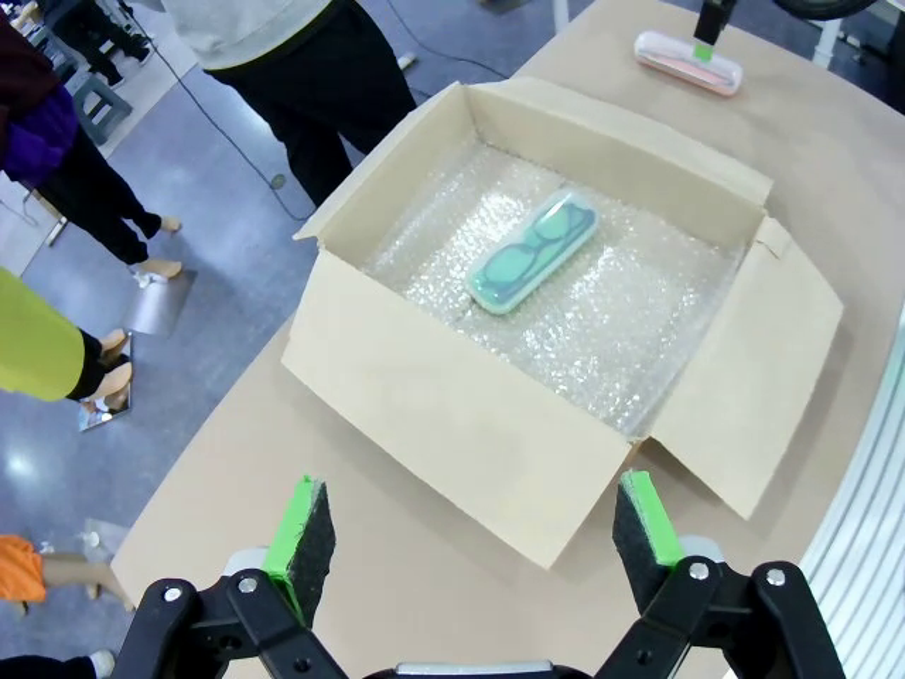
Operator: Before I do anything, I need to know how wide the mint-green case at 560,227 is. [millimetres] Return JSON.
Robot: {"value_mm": 57}
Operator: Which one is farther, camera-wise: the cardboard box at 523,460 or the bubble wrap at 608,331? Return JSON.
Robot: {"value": "bubble wrap"}
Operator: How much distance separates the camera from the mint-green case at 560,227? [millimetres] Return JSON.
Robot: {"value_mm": 521}
